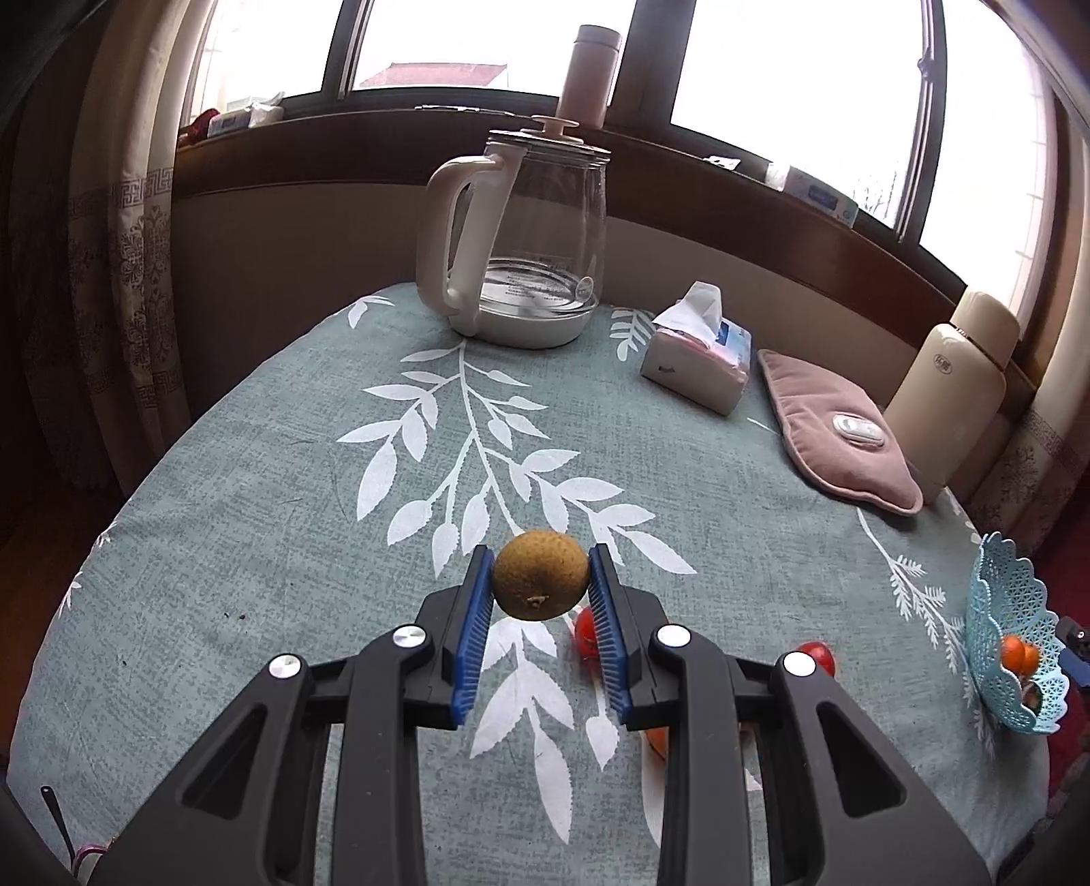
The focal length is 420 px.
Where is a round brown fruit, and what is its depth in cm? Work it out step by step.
Position in the image: (540, 576)
Edge pixels: (492, 575), (588, 575)
Span in pixels = 588 - 492 = 96 px
Real span ≈ 2.6 cm
Distance = focal length × real span / span in pixels = 420 × 2.6 / 96 = 11.4 cm
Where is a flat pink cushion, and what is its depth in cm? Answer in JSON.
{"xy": [835, 433], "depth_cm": 31.1}
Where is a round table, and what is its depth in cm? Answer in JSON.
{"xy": [239, 518], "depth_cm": 16.4}
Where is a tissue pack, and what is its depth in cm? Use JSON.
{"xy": [699, 358], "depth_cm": 32.9}
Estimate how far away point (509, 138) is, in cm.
26.1
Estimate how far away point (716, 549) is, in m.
0.221
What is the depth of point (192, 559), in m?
0.140
